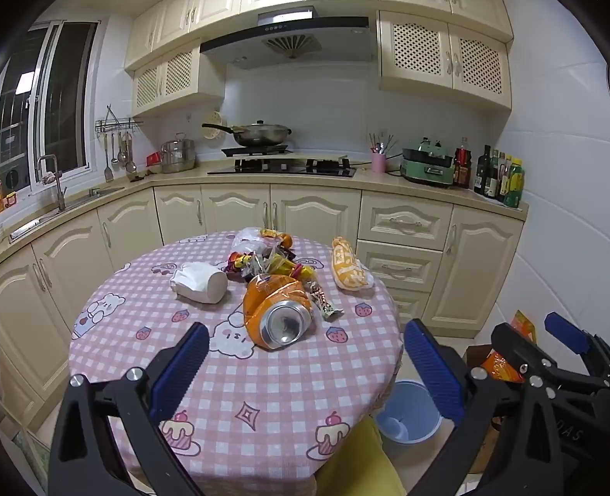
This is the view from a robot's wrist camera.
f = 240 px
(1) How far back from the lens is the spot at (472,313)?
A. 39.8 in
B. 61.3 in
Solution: A
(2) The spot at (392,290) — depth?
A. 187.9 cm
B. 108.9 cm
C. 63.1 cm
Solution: B
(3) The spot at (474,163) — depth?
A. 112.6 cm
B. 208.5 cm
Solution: A
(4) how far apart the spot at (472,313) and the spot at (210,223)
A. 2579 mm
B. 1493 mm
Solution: B
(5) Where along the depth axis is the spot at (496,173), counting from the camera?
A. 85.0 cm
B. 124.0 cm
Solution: A
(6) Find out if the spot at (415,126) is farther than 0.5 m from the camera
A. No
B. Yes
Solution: B
